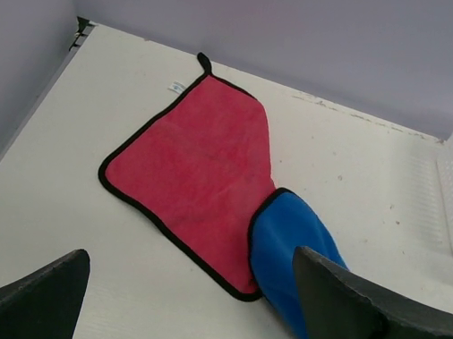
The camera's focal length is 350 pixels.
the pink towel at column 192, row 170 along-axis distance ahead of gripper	10.9 inches
